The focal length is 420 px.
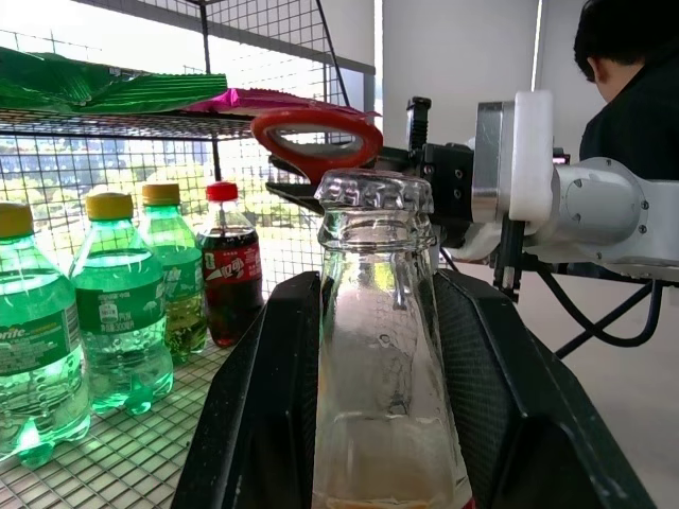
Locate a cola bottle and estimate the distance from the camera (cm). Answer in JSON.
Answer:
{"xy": [230, 265], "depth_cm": 38.4}

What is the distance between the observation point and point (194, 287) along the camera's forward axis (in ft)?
1.19

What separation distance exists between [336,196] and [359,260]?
1.6 centimetres

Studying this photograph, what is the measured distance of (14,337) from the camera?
22.7 cm

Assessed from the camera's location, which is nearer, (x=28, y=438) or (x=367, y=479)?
(x=367, y=479)

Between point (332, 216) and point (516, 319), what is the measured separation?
4.8 cm

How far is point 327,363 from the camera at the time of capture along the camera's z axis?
100mm

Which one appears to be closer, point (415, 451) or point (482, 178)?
point (415, 451)

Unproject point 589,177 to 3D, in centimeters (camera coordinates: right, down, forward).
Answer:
(12.9, -4.1, 21.8)

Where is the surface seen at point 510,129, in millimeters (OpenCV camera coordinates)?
(72, -54, 177)

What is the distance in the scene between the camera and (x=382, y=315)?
96 millimetres

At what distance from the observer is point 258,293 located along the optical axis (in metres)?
0.41

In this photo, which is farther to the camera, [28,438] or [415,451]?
[28,438]

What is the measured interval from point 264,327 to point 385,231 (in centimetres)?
3.5

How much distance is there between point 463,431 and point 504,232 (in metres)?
0.13

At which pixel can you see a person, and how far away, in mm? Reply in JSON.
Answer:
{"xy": [632, 85], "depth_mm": 891}

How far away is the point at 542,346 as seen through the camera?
0.07 metres

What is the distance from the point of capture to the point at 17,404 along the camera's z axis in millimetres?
238

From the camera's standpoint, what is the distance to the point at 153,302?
297 millimetres
